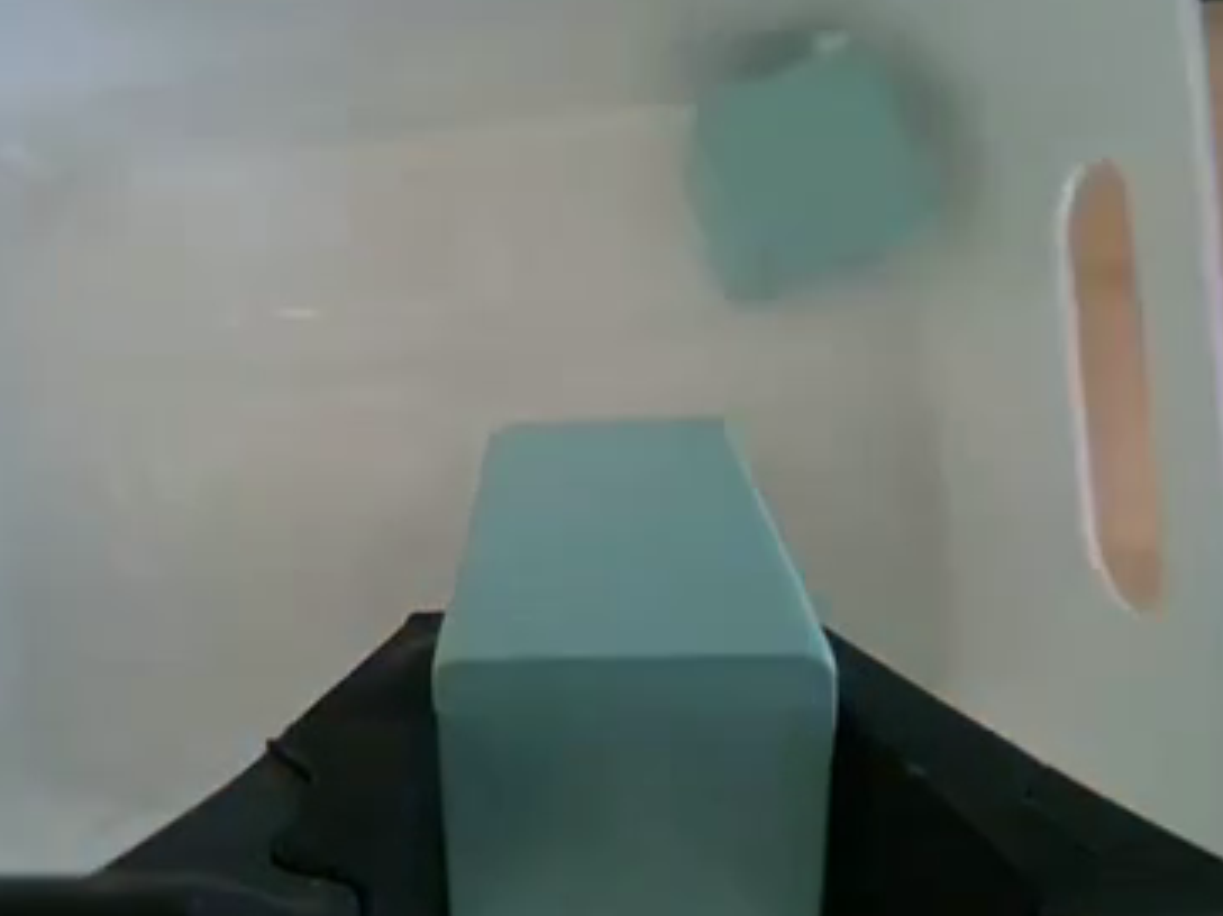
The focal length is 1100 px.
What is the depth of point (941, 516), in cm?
20.2
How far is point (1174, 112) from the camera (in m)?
0.13
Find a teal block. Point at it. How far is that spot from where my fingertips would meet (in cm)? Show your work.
Where the fingertips would meet: pixel (620, 677), depth ~ 11.0 cm
Teal block: pixel (631, 658), depth ~ 7.8 cm
Ahead = object depth - fingertip depth = 7.8 - 11.0 = -3.2 cm
Right of the fingertips ~ -0.2 cm
Down from the fingertips ~ -0.7 cm
Straight-line distance = sqrt(ahead**2 + right**2 + down**2) = sqrt((-3.2)**2 + (-0.2)**2 + (-0.7)**2) = 3.3 cm
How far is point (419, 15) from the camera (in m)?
0.18
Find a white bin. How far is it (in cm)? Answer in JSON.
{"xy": [166, 176], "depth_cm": 20.4}
